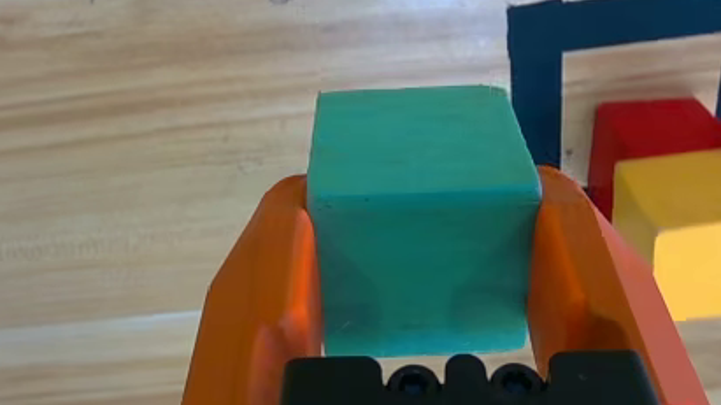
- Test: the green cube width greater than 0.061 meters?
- no
